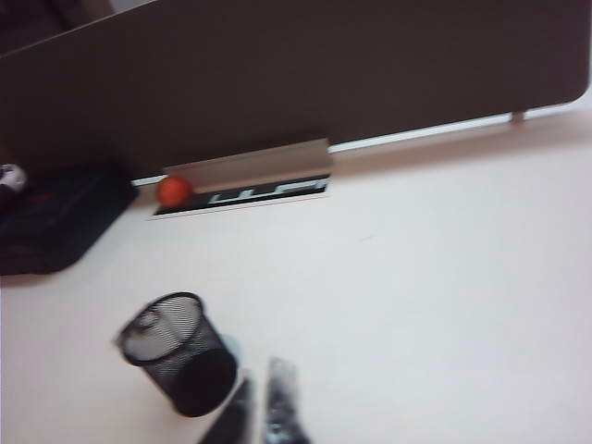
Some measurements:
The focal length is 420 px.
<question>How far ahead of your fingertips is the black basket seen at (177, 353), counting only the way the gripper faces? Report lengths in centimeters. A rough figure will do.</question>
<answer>~21 cm</answer>
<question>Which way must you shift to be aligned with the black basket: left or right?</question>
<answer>Left</answer>
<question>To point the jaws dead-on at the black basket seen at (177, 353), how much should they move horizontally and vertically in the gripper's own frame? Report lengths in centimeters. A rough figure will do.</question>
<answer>Left: 11 cm, down: 23 cm</answer>
